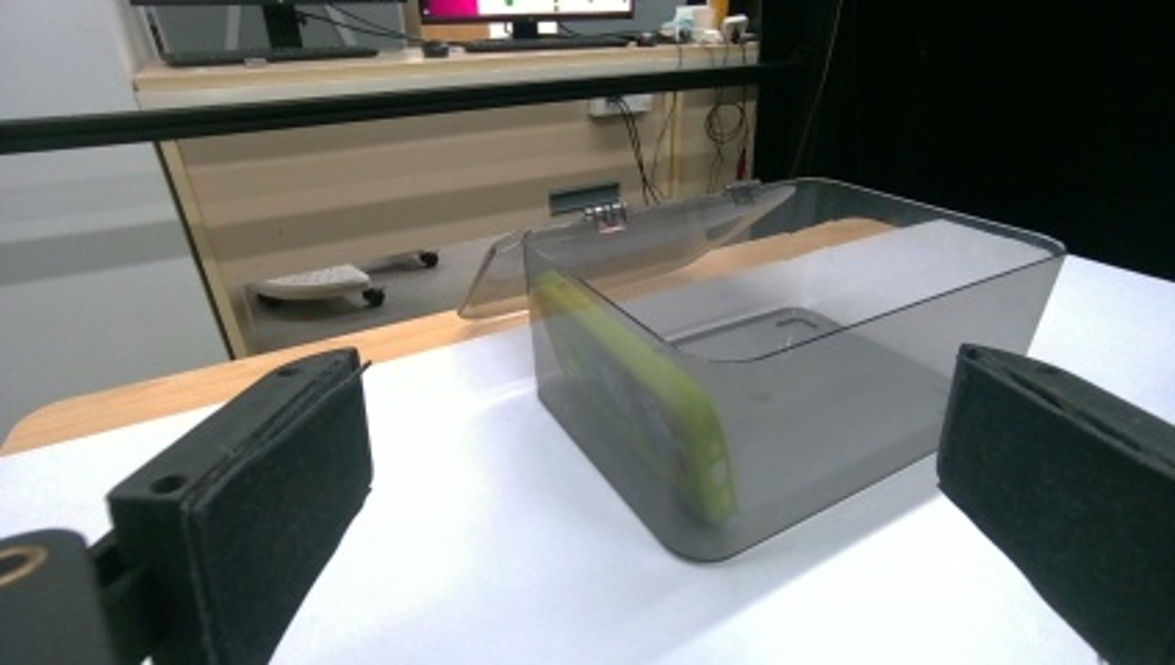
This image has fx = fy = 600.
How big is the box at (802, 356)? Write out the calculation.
True span ≈ 25.3 cm
Opposite edges: (547, 408), (1041, 309)
Span in pixels = sqrt((1041 - 547)^2 + (408 - 309)^2) = 504 px
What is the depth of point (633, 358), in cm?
23.5
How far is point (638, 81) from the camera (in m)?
1.207
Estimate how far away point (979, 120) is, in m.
1.337
